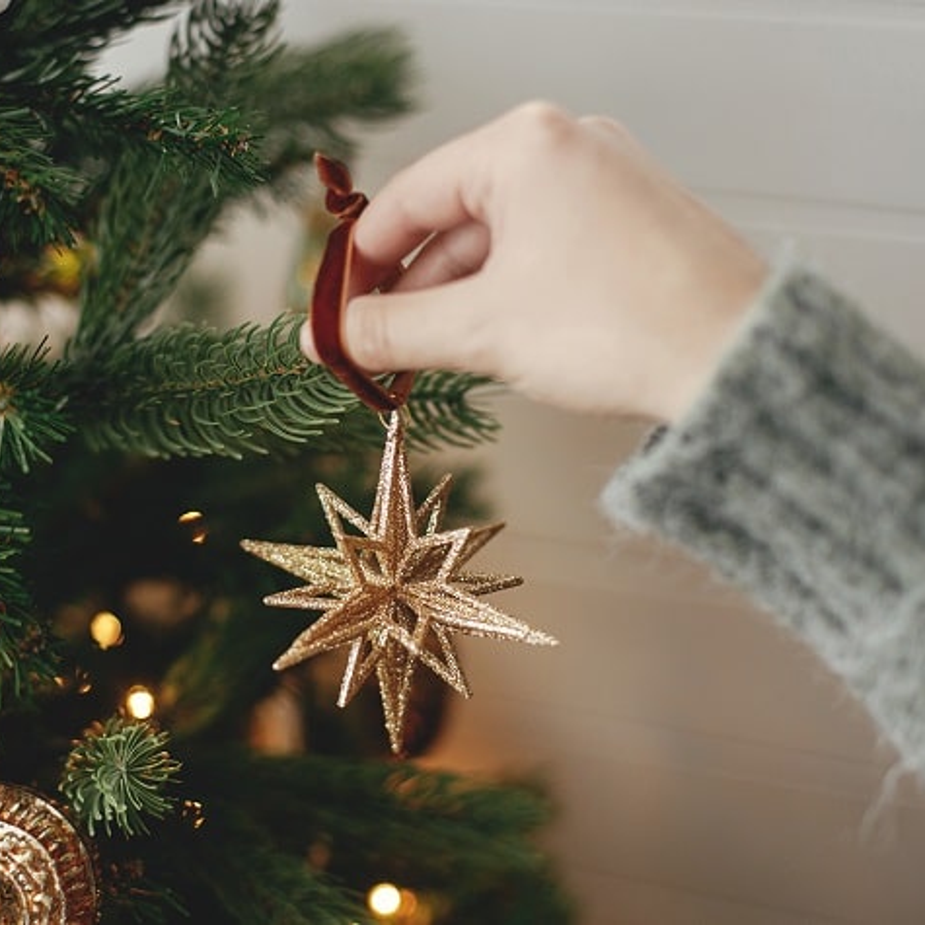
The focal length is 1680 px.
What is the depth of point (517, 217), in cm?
42.1
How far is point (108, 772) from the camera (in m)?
0.46
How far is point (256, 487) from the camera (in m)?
0.61
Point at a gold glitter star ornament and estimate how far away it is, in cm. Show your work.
Location: (392, 587)
Edges: (392, 411), (400, 750)
Size in the image = √((400 − 392)² + (750 − 411)²) = 339 px
Physical size ≈ 9.8 cm
Distance from the camera = focal length × physical size ÷ size in the image = 1680 × 9.8 ÷ 339 = 48.6 cm
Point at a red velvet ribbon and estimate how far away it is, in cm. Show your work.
Location: (343, 289)
Edges: (324, 154), (365, 404)
Size in the image = √((365 − 324)² + (404 − 154)²) = 253 px
Physical size ≈ 7.0 cm
Distance from the camera = focal length × physical size ÷ size in the image = 1680 × 7.0 ÷ 253 = 46.5 cm
